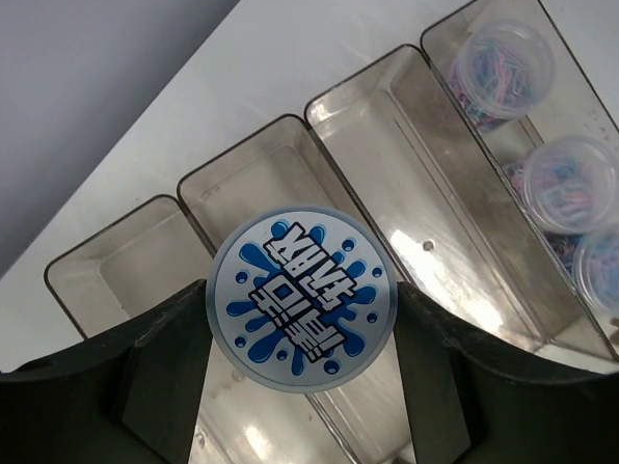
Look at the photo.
When the spot at (10, 130) and the spot at (63, 137) are compared by distance to the camera, the closer is the spot at (10, 130).
The camera sees the spot at (520, 70) at a depth of 0.25 m.
In this image, the depth of the spot at (71, 116) is roughly 0.24 m.
Relative to the camera, the spot at (16, 178) sits at a depth of 0.24 m.
